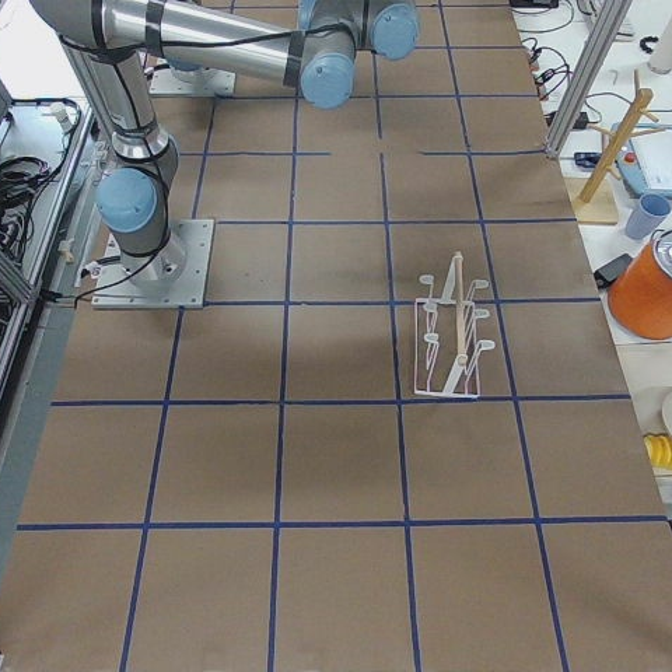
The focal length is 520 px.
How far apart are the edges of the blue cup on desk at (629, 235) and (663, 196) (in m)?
0.12
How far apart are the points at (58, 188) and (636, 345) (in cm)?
228.0
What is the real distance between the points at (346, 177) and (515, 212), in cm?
44.6
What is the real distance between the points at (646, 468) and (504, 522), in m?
0.30
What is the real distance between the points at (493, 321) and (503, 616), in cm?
57.7
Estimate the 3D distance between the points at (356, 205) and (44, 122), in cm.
194.5
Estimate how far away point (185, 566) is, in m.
0.91
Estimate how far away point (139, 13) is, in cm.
70.4
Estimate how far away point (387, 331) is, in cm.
114.3
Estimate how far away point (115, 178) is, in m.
1.04
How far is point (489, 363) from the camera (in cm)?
110.2
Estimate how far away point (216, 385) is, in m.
1.08
